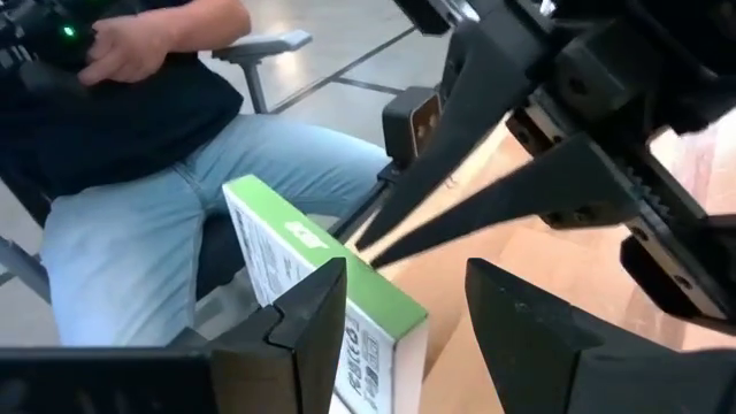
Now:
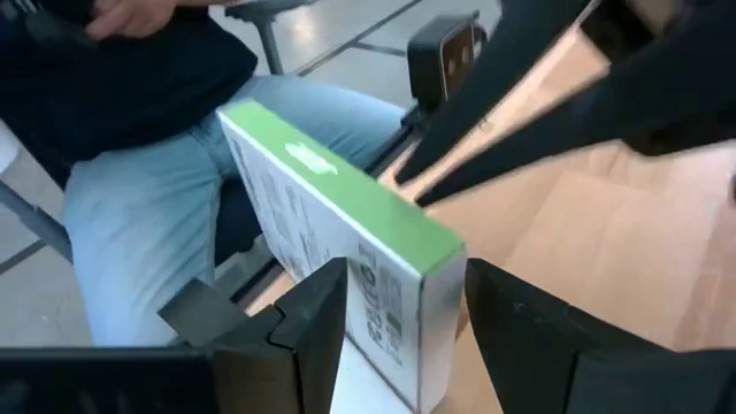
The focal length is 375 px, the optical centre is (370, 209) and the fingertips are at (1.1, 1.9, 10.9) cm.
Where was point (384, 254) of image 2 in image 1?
[365, 321]
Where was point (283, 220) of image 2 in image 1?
[276, 281]
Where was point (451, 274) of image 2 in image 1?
[417, 339]
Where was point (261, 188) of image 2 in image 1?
[258, 251]
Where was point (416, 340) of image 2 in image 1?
[390, 391]
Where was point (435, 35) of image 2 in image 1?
[406, 105]
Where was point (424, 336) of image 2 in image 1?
[396, 387]
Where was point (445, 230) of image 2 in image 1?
[412, 304]
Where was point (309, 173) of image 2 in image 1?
[304, 247]
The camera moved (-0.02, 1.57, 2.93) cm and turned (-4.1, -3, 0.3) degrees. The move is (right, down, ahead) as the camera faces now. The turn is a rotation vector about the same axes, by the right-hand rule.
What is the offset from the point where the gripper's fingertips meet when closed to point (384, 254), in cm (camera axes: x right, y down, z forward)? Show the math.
In image 1: (365, 321)
Lens distortion: small
Corrected for the turn = (365, 321) rotated by (4.1, 3, -0.3) degrees = (385, 292)
Disparity in y = 292 - 254 = 38 px
Pixels from centre = 292 - 209 = 83 px
Depth = (focal length * move down - pixels from centre * move ahead) / disparity = (375 * 1.57 - 83 * 2.93) / 38 = (588.75 - 243.19) / 38 = 345.56 / 38 = 9.1 cm
Right of the camera = (x - centre x) * depth / focal length = (384 - 370) * 9.1 / 375 = 0.3 cm
Down from the camera = (y - centre y) * depth / focal length = (254 - 209) * 9.1 / 375 = 1.1 cm
Offset = (right, down, depth) - fingertips = (0.3, 1.1, 9.1) - (1.1, 1.9, 10.9) = (-0.8, -0.8, -1.8) cm
Between the fingers? maybe
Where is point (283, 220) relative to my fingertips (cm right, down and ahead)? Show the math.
In image 1: (276, 281)
Lens distortion: small
Corrected for the turn = (276, 281) rotated by (4.1, 3, -0.3) degrees = (298, 253)
Disparity in y = 253 - 220 = 33 px
Pixels from centre = 253 - 209 = 44 px
Depth = (focal length * move down - pixels from centre * move ahead) / disparity = (375 * 1.57 - 44 * 2.93) / 33 = (588.75 - 128.92) / 33 = 459.83 / 33 = 13.9 cm
Right of the camera = (x - centre x) * depth / focal length = (283 - 370) * 13.9 / 375 = -3.2 cm
Down from the camera = (y - centre y) * depth / focal length = (220 - 209) * 13.9 / 375 = 0.4 cm
Offset = (right, down, depth) - fingertips = (-3.2, 0.4, 13.9) - (1.1, 1.9, 10.9) = (-4.3, -1.5, 3.0) cm
Between the fingers? no
